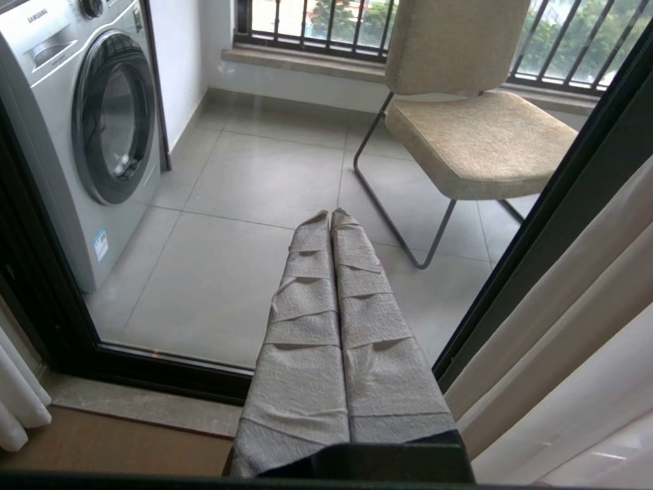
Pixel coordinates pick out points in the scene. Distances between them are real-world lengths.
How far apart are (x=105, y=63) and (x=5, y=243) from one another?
1.520 ft

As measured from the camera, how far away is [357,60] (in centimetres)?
171.7

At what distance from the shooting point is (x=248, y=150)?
1.631 metres

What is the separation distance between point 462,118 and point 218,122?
91.8 centimetres

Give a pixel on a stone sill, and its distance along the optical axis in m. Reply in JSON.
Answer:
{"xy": [128, 401], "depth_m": 0.994}

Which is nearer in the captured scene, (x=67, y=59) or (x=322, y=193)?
(x=67, y=59)

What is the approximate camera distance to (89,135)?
3.033ft

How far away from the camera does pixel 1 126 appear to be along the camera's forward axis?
0.604 meters

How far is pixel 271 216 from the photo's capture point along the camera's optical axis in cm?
143.2

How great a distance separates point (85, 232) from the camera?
0.986 m

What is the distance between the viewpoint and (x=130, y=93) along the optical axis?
107.2cm

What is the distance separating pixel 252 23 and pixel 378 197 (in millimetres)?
822

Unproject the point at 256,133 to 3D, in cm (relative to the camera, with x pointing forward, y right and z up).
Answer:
(170.3, -27.8, 44.0)

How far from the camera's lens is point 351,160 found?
1.683m

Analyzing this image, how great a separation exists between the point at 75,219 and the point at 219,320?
43.6cm

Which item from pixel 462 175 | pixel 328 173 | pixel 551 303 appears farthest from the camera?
pixel 328 173

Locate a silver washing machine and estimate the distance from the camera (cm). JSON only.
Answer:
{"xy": [87, 116], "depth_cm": 90.5}

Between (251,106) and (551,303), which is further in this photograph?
(251,106)

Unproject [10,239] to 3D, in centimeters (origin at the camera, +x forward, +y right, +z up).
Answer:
(71.5, -55.1, 0.9)
